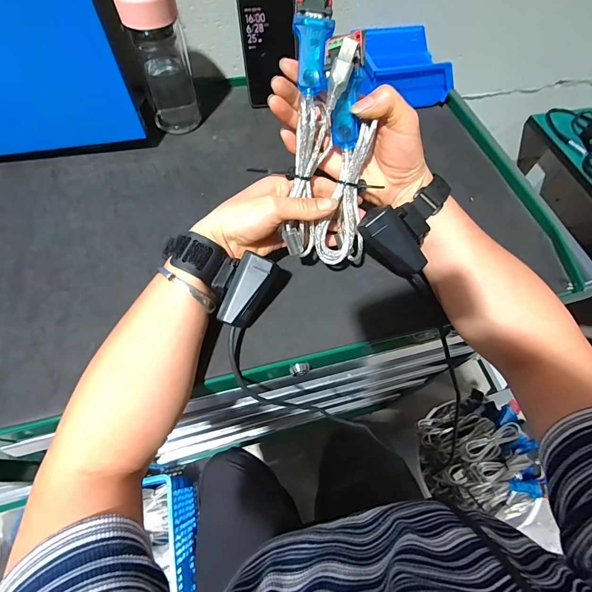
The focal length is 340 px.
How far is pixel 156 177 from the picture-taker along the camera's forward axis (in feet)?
1.450

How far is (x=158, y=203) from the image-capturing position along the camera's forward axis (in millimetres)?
416

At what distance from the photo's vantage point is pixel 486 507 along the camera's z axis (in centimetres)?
71.6

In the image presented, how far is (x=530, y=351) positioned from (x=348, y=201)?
0.212 meters

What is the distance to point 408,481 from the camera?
24.28 inches

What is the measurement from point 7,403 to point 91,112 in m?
0.546

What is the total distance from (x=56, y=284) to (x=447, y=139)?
0.568m

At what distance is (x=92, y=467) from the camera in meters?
0.231

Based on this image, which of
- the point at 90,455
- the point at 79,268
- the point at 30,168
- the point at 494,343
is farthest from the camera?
the point at 30,168

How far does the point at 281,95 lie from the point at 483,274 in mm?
242

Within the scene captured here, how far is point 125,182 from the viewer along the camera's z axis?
0.434 m

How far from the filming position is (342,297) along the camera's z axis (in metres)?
0.362

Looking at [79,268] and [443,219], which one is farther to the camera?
[79,268]

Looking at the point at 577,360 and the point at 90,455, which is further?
the point at 577,360

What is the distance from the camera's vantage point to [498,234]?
16.84 inches

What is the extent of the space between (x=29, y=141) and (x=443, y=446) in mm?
1001

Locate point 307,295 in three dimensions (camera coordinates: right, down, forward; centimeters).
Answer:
(1.3, -0.1, 36.4)

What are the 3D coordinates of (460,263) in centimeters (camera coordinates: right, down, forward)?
(15.5, -3.1, 31.5)

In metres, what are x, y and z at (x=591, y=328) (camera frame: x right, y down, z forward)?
(1.149, 0.128, 1.305)

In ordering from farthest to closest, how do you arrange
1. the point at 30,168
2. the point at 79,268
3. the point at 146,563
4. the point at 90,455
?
the point at 30,168
the point at 79,268
the point at 90,455
the point at 146,563

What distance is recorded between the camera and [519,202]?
0.440 metres

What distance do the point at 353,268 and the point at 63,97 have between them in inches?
23.41

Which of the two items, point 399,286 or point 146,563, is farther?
point 399,286
